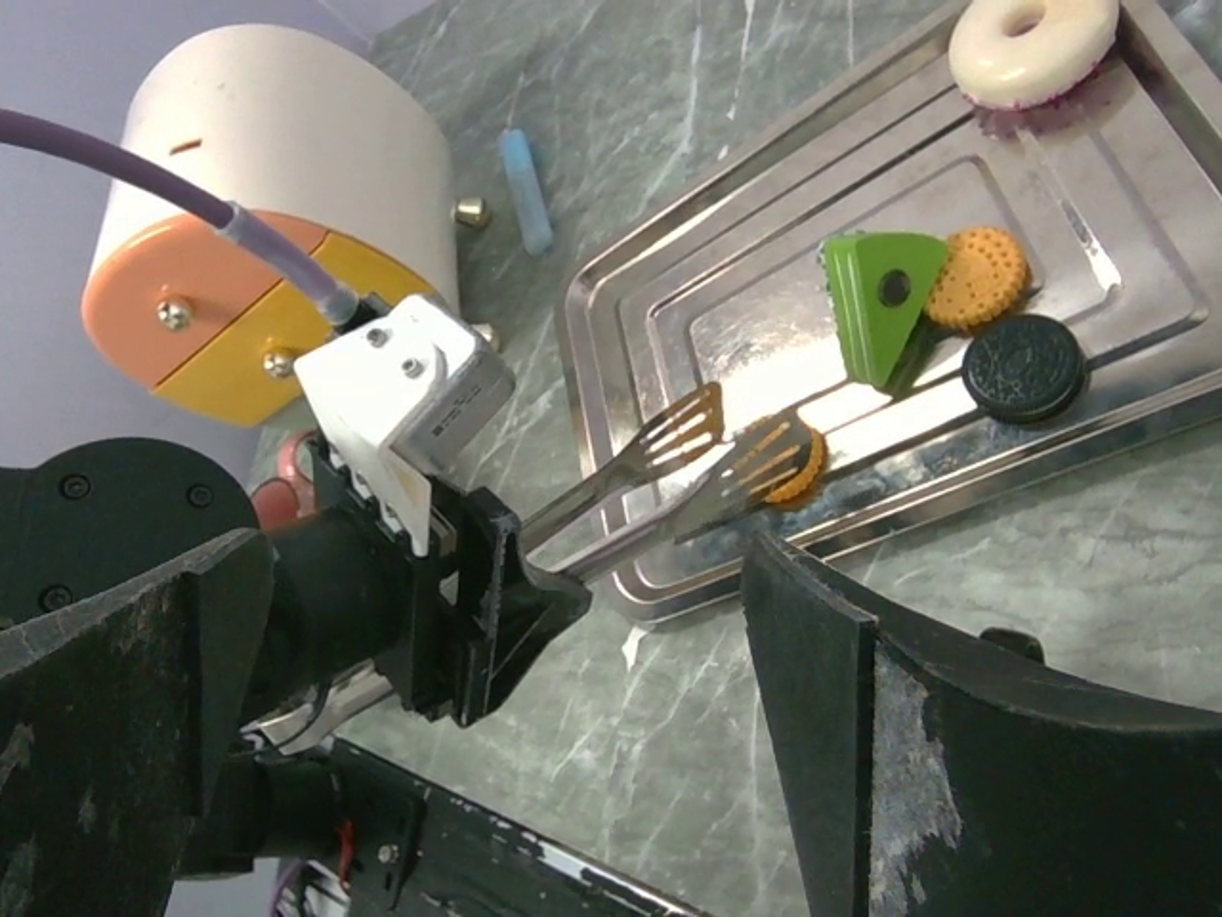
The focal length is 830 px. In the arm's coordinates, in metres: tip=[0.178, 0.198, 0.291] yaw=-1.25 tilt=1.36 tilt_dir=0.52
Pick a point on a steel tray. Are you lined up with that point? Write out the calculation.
Steel tray: at (1154, 205)
Going straight down, the gripper lands at: (984, 704)
Error right in the image ≈ 0.109 m
Error up in the image ≈ 0.196 m
Image right, in the arm's axes = (cos(yaw), sin(yaw)) = (cos(-1.25), sin(-1.25)) = (0.315, -0.949)
Image up, in the arm's axes = (-sin(yaw), cos(yaw)) = (0.949, 0.315)
Move = error right × image right + error up × image up = 0.109 × (0.315, -0.949) + 0.196 × (0.949, 0.315) = (0.220, -0.042) m
New position = tip + move = (0.178, 0.198) + (0.220, -0.042) = (0.398, 0.156) m
Length of the move = √(0.220² + (-0.042)²) = 0.224 m
Lined up (within 0.02 m)? 0.224 ≥ 0.02, so no
